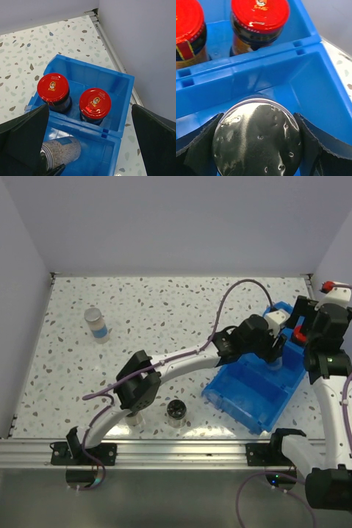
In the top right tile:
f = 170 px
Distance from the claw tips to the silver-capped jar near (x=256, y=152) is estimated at 4.5 cm.
